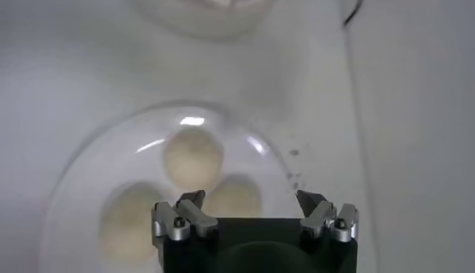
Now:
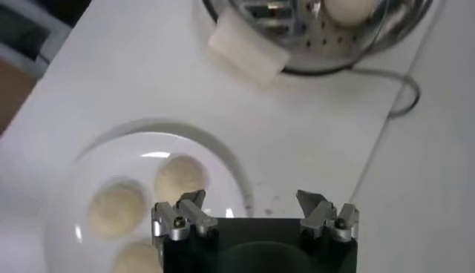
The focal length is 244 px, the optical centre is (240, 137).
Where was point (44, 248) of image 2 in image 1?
out of view
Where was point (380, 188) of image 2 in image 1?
[392, 93]
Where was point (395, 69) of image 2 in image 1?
out of view
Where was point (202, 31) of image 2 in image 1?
out of view
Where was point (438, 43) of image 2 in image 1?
out of view
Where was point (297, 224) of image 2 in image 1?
on the gripper
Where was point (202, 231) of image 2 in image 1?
on the gripper
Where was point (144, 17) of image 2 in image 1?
out of view
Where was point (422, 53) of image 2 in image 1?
out of view
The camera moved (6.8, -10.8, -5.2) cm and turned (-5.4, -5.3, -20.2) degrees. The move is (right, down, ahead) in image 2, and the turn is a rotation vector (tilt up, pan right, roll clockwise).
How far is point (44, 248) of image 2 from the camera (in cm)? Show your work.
Match in image 1: out of view, so can't triangulate
Depth ~ 35.9 cm
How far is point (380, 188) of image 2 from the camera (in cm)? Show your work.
Match in image 1: (392, 93)
Lens distortion: small
With the camera's turn undone = (392, 93) rotated by (5.4, 5.3, 20.2) degrees = (438, 130)
Parallax in x = 438 - 380 = 58 px
Pixels from centre = 438 - 240 = 198 px
Depth = (focal length * move right - pixels from centre * move ahead) / parallax = (244 * 6.8 - 198 * (-5.2)) / 58 = (1659.2 - (-1029.6)) / 58 = 2688.8 / 58 = 46.4 cm
